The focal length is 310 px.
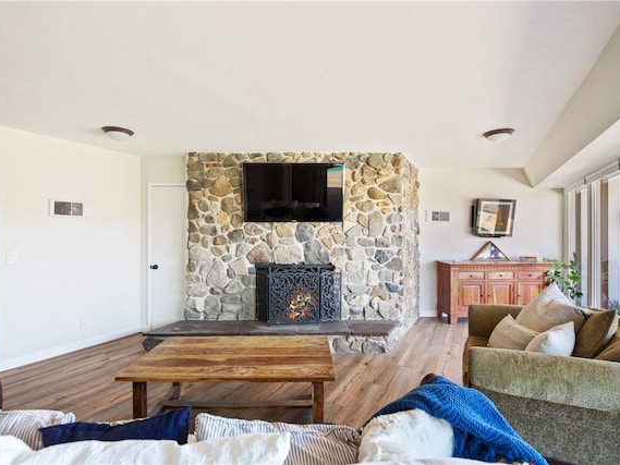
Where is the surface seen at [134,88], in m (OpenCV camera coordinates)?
(-1.31, -1.07, 2.28)

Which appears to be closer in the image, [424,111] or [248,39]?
[248,39]

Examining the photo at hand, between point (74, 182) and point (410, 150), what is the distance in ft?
12.8

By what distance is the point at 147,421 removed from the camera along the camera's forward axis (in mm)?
849

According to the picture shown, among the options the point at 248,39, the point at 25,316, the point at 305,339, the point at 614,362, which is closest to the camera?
the point at 614,362

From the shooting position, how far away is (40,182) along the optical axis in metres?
3.14

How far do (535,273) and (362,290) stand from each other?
255 cm

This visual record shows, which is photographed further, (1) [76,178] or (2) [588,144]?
(1) [76,178]

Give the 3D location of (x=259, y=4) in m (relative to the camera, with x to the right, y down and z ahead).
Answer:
(-0.26, -1.17, 1.58)

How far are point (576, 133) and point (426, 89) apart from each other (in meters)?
1.49

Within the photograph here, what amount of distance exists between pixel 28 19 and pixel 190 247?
2.54m

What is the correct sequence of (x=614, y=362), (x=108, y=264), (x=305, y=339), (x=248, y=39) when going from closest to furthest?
(x=614, y=362)
(x=248, y=39)
(x=305, y=339)
(x=108, y=264)

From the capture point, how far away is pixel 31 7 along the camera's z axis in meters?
1.56

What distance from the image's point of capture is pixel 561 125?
2873 mm

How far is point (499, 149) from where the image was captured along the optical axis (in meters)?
3.78

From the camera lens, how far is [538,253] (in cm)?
478

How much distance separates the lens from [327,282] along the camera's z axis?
12.0ft

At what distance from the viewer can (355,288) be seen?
377cm

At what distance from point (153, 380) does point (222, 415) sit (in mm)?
694

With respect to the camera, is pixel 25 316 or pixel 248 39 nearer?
pixel 248 39

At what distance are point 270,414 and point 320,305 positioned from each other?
61.2 inches

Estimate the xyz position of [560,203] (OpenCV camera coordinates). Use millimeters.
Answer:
(3769, -444, 4753)

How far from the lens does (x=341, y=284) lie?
3.77 meters
